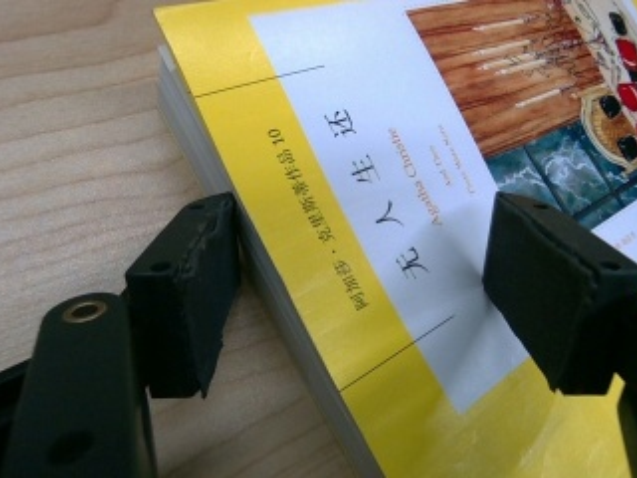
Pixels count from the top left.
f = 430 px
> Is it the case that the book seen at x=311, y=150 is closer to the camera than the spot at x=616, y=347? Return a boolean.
False
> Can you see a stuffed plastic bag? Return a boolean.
False
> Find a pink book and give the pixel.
No pink book in view, so I can't say.
